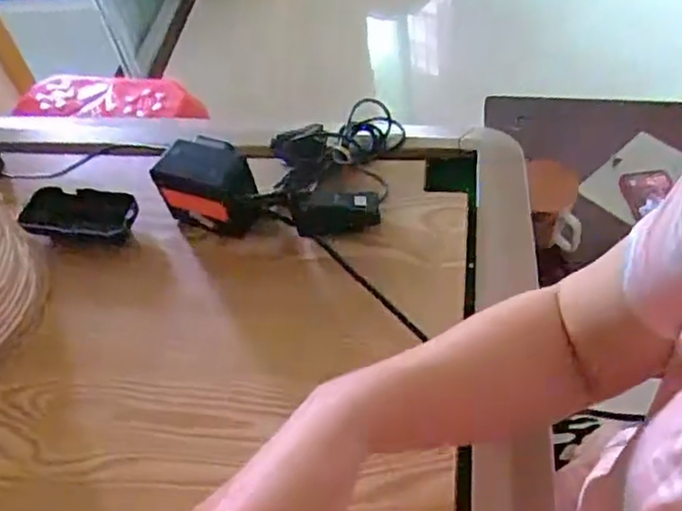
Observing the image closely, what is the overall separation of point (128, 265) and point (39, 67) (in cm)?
219.6

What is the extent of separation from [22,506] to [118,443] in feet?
0.242

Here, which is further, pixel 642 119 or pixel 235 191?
pixel 642 119

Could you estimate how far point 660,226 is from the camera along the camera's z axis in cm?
35.9

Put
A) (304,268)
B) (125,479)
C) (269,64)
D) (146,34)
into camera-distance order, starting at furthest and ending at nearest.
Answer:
(146,34) > (269,64) > (304,268) > (125,479)

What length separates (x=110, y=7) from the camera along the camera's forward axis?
2.216 meters

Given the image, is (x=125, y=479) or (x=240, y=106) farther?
(x=240, y=106)

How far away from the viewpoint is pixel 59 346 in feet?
1.906

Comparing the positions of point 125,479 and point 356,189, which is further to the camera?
point 356,189

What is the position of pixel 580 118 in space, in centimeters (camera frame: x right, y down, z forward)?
(44.9, -25.6, 124.0)

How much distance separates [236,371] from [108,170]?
27.5 cm

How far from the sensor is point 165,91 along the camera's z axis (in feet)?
3.612

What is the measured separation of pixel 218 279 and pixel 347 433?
293 millimetres

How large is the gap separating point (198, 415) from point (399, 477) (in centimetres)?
16.3

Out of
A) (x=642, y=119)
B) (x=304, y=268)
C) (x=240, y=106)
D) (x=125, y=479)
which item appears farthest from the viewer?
(x=240, y=106)

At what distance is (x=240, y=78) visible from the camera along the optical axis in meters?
1.639

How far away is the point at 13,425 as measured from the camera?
546 mm

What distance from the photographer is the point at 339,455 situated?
334 mm

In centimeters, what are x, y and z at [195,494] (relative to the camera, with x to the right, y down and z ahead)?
(-10.3, 16.9, 49.0)

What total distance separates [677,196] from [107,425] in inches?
17.10

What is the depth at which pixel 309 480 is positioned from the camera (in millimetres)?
321

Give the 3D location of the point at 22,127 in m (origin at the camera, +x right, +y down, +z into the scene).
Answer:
(-0.376, -0.152, 0.815)

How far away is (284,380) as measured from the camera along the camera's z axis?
0.540m
